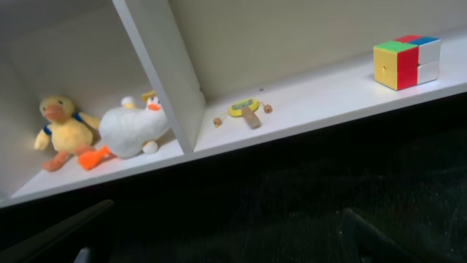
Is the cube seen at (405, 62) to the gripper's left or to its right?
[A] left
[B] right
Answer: [B]
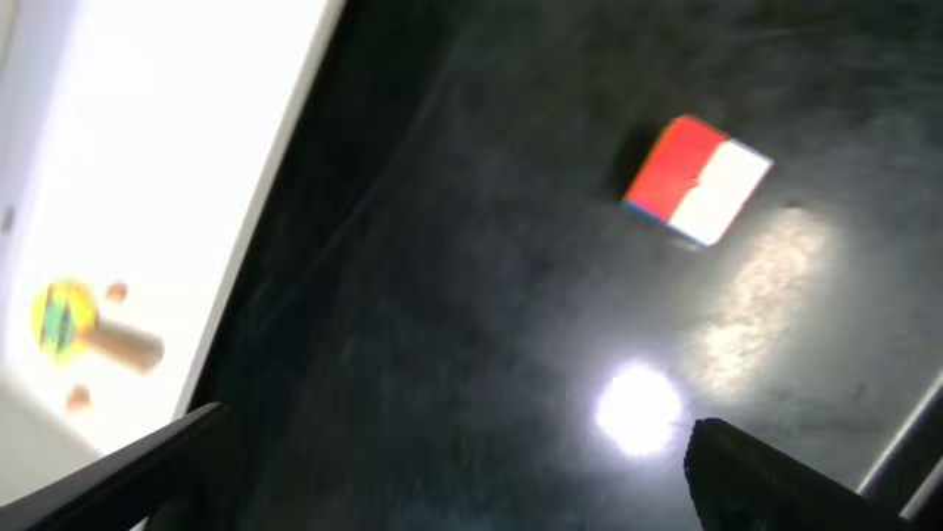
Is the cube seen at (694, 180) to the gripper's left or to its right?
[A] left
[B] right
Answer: [B]
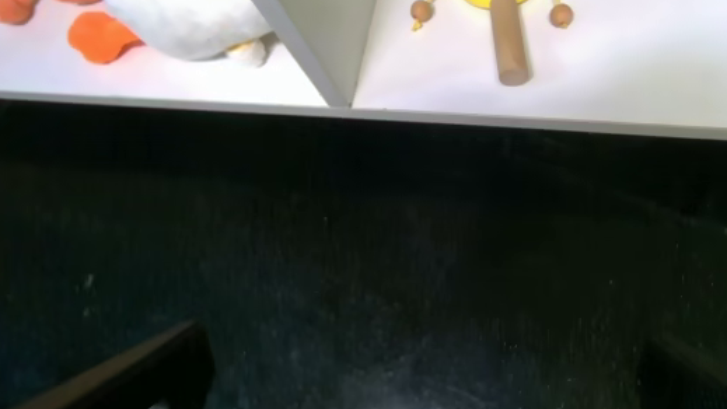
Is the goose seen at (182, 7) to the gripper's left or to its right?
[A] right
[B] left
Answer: [B]
